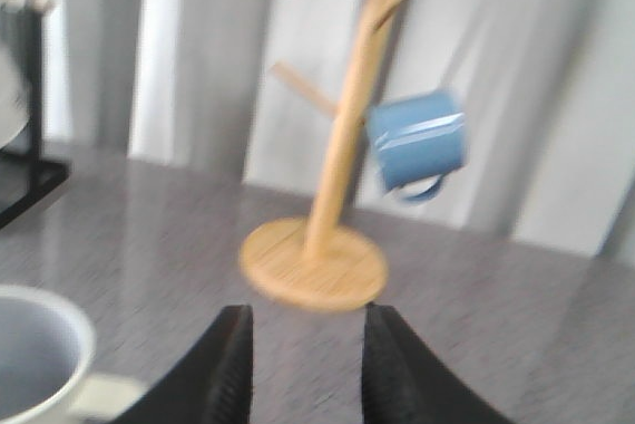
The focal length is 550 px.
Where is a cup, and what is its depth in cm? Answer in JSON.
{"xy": [416, 133], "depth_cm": 41.9}
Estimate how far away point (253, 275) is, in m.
0.46
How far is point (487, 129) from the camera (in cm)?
59.0
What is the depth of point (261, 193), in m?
0.61
